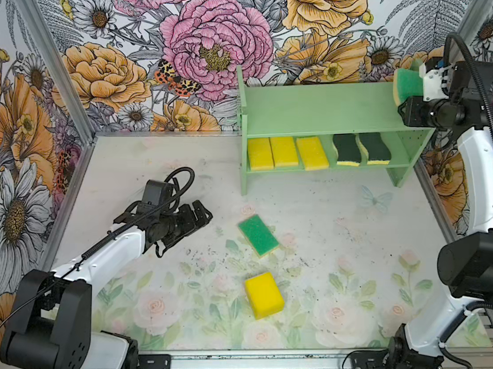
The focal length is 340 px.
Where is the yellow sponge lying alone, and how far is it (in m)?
(266, 298), 0.833 m
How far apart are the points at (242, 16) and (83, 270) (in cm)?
78.3
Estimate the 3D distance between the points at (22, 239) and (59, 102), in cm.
44.8
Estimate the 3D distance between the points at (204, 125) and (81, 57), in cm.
46.0
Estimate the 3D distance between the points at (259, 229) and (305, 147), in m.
0.280
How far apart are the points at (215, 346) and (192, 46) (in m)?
0.825
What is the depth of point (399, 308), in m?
0.845
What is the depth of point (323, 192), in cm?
108.4
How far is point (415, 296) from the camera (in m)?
0.867
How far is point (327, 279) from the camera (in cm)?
89.7
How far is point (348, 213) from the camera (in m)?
1.030
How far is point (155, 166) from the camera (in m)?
1.148
